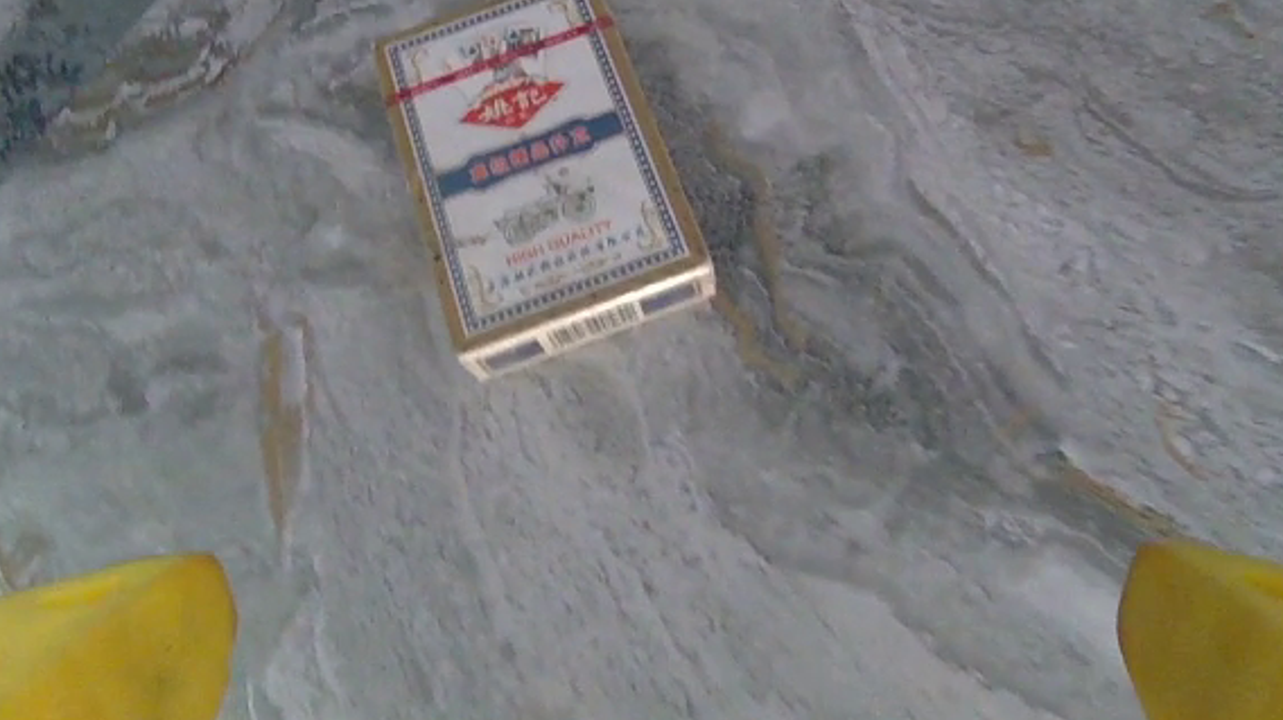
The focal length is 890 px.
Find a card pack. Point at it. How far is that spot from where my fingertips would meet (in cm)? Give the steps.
Where the fingertips would meet: at (671, 600), depth: about 9.3 cm
Card pack: at (543, 168), depth: about 20.8 cm
Ahead = object depth - fingertip depth = 20.8 - 9.3 = 11.5 cm
Right of the fingertips: about -2.9 cm
Down from the fingertips: about -5.8 cm
Total distance = sqrt(ahead^2 + right^2 + down^2) = sqrt(11.5^2 + (-2.9)^2 + (-5.8)^2) = 13.2 cm
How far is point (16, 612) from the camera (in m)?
0.077
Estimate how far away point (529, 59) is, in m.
0.219
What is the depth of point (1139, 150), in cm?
21.3
